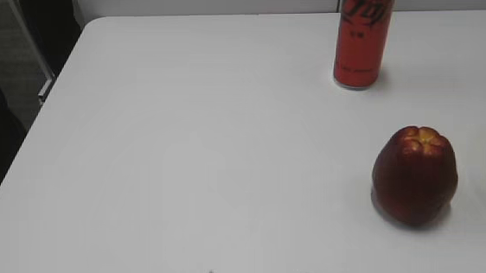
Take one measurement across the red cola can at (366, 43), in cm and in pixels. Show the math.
True span ≈ 5.2 cm
Edge pixels: (337, 40), (384, 46)
Span in pixels = √((384 − 337)² + (46 − 40)²) = 47 px
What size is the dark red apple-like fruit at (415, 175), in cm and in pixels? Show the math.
True span ≈ 8.8 cm
Edge pixels: (392, 222), (437, 132)
Span in pixels = √((437 − 392)² + (222 − 132)²) = 101 px
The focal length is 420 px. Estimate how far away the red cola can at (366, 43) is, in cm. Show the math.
Depth = focal length × true span / span in pixels = 420 × 5.2 / 47 = 46.5 cm
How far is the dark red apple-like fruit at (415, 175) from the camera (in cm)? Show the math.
Depth = focal length × true span / span in pixels = 420 × 8.8 / 101 = 36.6 cm
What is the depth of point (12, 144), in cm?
96.5
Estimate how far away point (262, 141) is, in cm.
45.7
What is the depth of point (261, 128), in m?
0.471
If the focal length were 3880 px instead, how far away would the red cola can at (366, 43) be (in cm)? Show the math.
Depth = focal length × true span / span in pixels = 3880 × 5.2 / 47 = 429.3 cm
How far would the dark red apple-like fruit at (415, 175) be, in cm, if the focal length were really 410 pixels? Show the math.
Depth = focal length × true span / span in pixels = 410 × 8.8 / 101 = 35.7 cm
